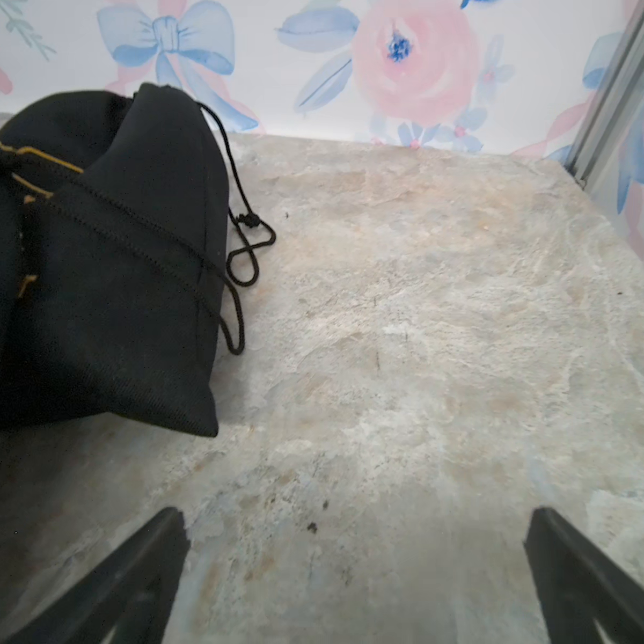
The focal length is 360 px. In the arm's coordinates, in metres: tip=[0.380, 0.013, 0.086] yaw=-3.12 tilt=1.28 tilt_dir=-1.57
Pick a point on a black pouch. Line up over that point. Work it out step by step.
Black pouch: at (119, 250)
Going straight down, the gripper lands at: (347, 601)
Gap right in the image ≈ -0.111 m
Gap up in the image ≈ 0.103 m
Image right, in the arm's axes = (cos(yaw), sin(yaw)) = (cos(-3.12), sin(-3.12)) = (-1.000, -0.022)
Image up, in the arm's axes = (-sin(yaw), cos(yaw)) = (0.022, -1.000)
Move = gap right * image right + gap up * image up = -0.111 * (-1.000, -0.022) + 0.103 * (0.022, -1.000) = (0.113, -0.101) m
Goal = tip + move = (0.380, 0.013) + (0.113, -0.101) = (0.493, -0.088) m
Distance to move = sqrt(0.113^2 + (-0.101)^2) = 0.152 m
Lined up to begin with (within 0.02 m)? 0.152 >= 0.02, so no
